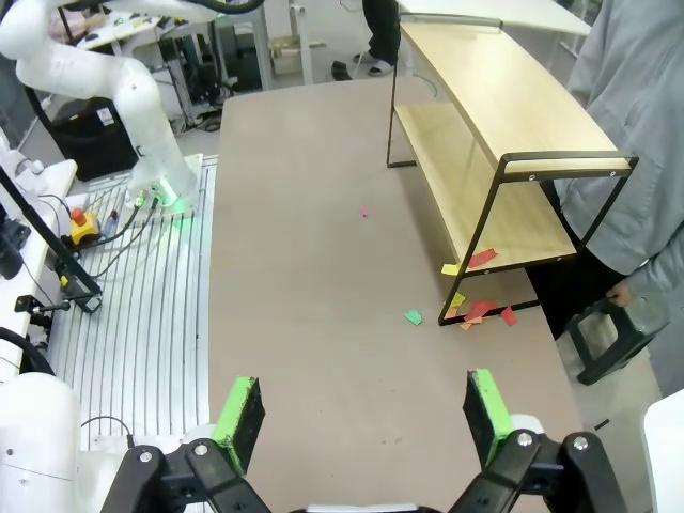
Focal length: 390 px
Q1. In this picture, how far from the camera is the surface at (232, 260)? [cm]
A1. 72.0 centimeters

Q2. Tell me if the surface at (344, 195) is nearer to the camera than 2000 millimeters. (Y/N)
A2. Y

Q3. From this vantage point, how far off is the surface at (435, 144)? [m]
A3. 0.650 meters

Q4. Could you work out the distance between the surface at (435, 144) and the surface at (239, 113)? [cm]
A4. 60.1 centimeters

